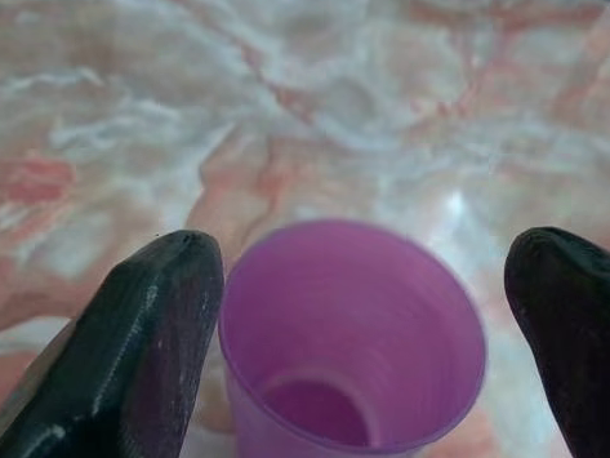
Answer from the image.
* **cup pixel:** 352,360
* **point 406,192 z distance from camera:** 0.325 m
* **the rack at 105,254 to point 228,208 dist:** rack not found
